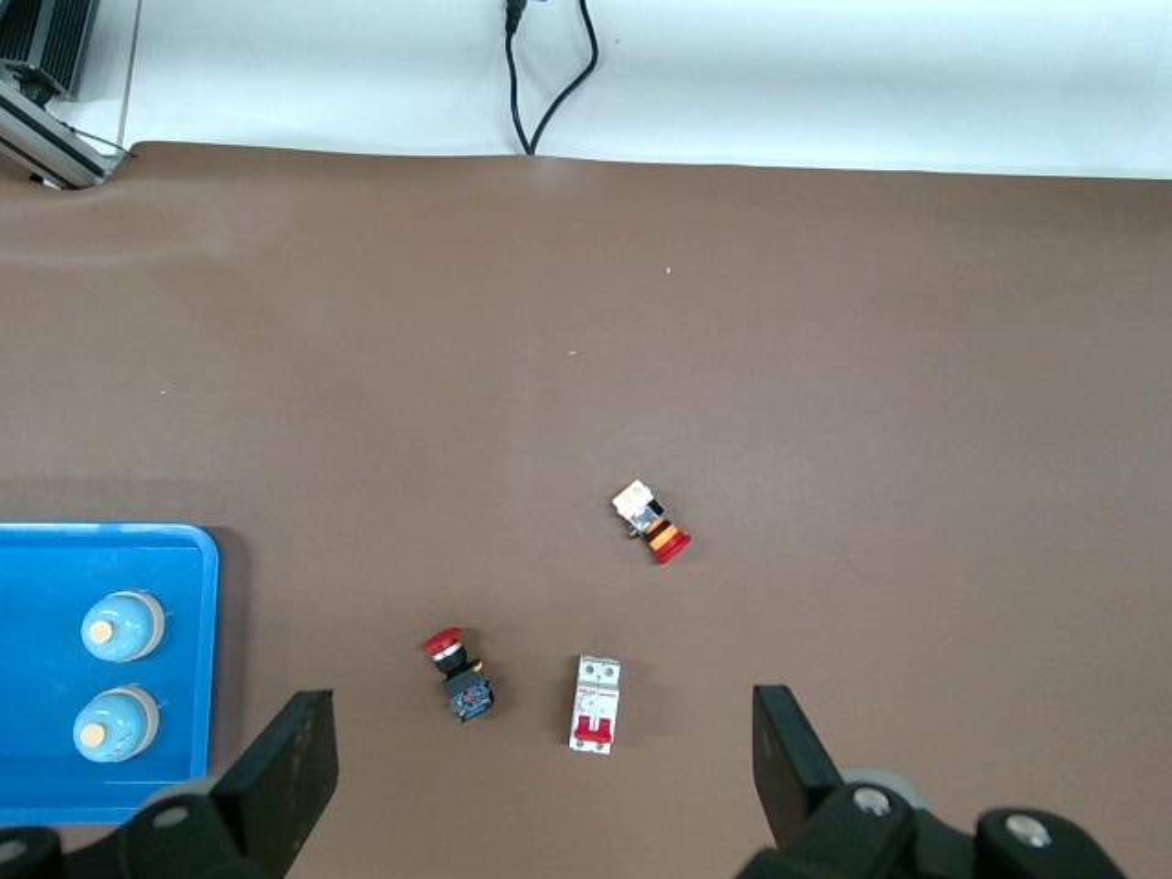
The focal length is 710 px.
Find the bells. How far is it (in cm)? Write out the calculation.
Position in the image: (116, 727)
Endpoints: (116, 687), (116, 762)
Size in the image = 762 - 687 = 75 px
Actual size ~ 6.4 cm
Depth = focal length * actual size / size in the image = 710 * 6.4 / 75 = 60.6 cm
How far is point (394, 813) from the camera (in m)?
0.65
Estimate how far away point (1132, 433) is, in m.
0.69
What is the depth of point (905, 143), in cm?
72.1
